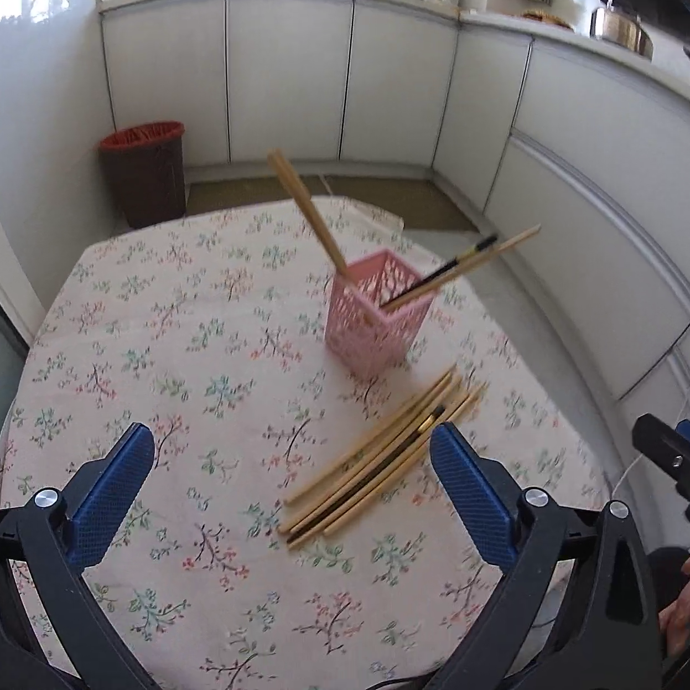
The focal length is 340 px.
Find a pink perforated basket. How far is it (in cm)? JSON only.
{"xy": [369, 338], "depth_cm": 29.2}
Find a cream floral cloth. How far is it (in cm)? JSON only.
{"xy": [187, 328], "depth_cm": 37.2}
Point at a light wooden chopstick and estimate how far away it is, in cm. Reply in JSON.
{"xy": [411, 404], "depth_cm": 31.4}
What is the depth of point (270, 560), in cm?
22.3
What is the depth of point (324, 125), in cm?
102.2
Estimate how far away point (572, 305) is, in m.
0.640
